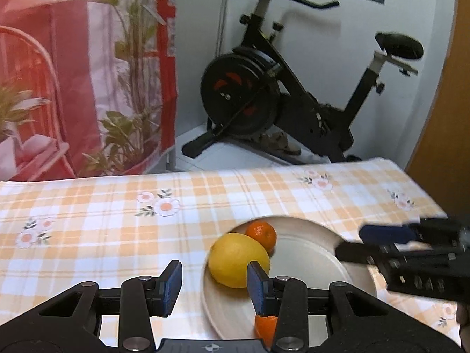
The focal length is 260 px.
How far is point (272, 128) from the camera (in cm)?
142.5
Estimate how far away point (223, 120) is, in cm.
140.2
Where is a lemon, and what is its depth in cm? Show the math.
Position in the image: (231, 254)
Edge pixels: (211, 274), (261, 245)
Apparent size = √((261 − 211)² + (274 − 245)²) = 58 px
Actual size ≈ 5.7 cm
Depth = focal length × actual size ÷ apparent size = 260 × 5.7 ÷ 58 = 25.6 cm
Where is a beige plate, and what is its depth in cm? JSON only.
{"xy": [303, 254], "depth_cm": 30.7}
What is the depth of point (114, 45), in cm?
58.0
